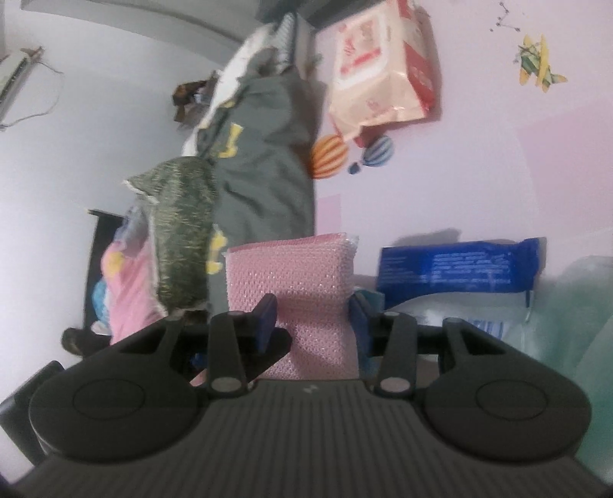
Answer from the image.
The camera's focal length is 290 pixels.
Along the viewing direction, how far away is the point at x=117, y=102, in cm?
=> 209.0 cm
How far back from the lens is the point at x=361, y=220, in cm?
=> 29.4 cm
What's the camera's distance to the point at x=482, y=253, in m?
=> 0.162 m
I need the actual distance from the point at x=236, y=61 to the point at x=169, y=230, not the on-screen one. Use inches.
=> 16.0 in
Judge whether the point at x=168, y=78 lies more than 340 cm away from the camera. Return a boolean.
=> false
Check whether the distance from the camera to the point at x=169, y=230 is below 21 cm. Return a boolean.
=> false
